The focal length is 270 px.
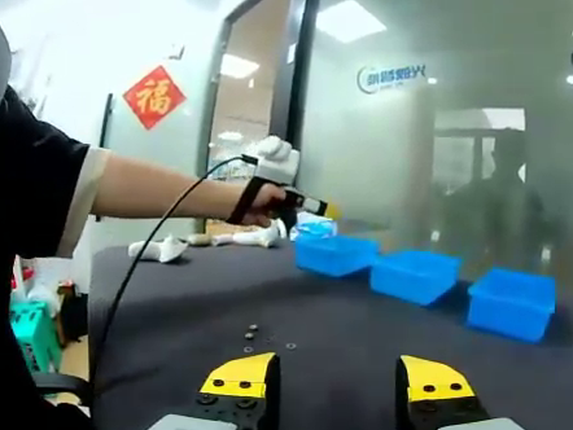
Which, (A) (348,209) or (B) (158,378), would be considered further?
(A) (348,209)

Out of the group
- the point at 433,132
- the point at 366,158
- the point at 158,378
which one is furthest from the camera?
the point at 366,158

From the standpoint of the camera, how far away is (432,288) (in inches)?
13.57

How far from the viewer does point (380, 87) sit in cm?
73.0

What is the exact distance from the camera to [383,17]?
2.303 ft

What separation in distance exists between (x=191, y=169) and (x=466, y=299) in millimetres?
1761

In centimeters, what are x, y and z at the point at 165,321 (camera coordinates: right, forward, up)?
(-15.1, 29.1, -12.4)

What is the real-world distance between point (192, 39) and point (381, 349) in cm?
211.6

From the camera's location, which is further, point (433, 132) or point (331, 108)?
point (331, 108)

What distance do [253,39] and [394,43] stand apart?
1.162 metres

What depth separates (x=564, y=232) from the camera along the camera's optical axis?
1.136ft

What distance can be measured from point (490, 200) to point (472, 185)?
0.057 meters

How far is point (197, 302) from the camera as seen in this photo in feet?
1.174

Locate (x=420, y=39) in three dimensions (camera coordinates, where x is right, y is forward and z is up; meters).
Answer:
(0.357, 0.607, 0.522)

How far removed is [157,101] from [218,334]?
176.0 cm

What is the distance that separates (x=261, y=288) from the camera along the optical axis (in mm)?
435

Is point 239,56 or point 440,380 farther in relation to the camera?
point 239,56

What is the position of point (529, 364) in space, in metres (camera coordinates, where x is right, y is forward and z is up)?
(0.238, 0.164, -0.154)

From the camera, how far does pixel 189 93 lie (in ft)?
5.530

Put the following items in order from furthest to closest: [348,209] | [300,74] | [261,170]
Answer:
[300,74]
[348,209]
[261,170]

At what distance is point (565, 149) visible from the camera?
33.6 centimetres

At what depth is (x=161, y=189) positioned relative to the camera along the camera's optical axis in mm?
361

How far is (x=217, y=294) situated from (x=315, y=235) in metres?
0.440
